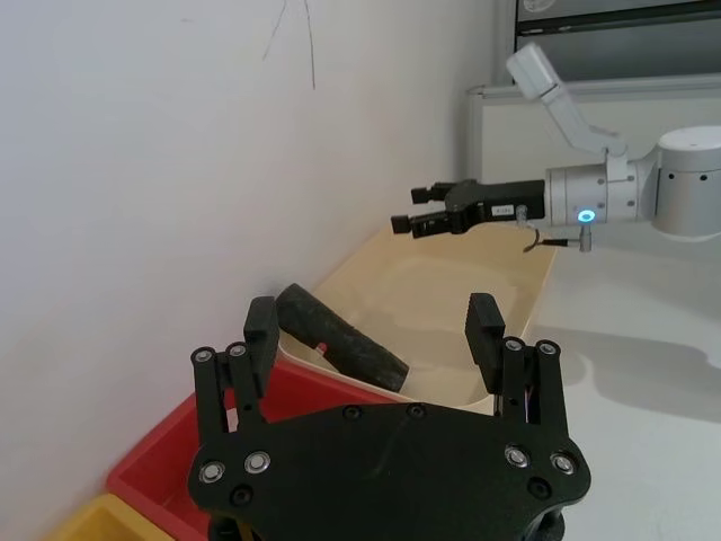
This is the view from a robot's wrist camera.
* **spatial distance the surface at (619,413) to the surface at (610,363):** 7.8 cm
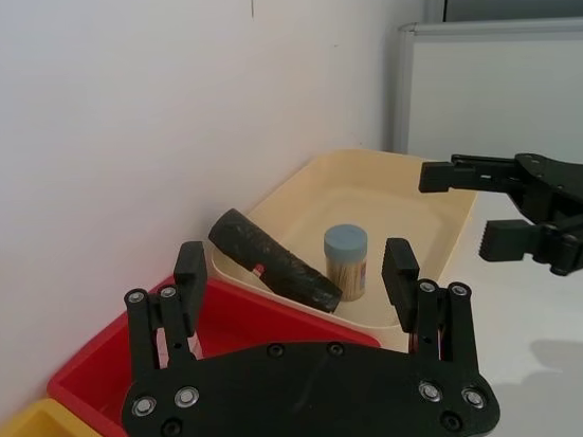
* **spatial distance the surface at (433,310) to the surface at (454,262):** 46.3 cm
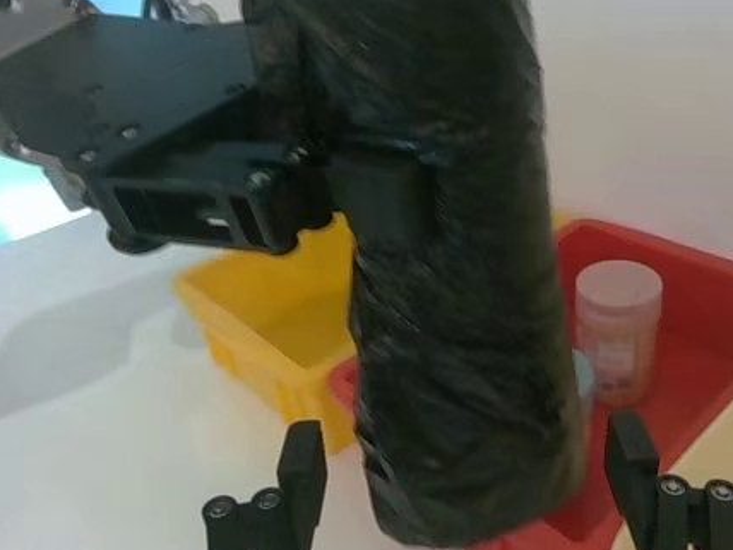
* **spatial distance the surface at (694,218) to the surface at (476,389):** 33.6 cm
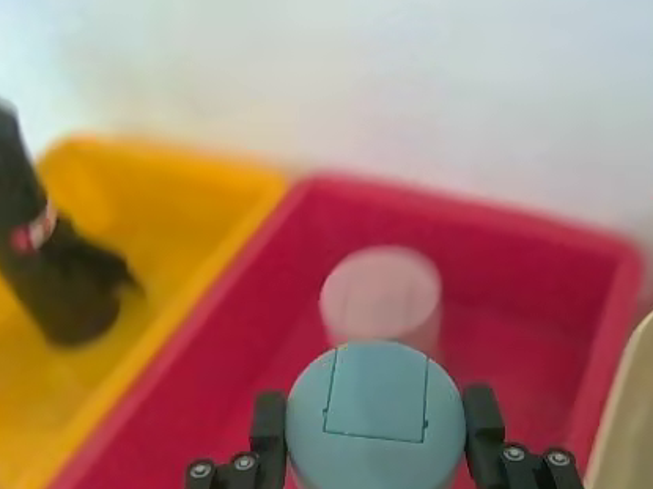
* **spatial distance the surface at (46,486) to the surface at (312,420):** 13.8 cm
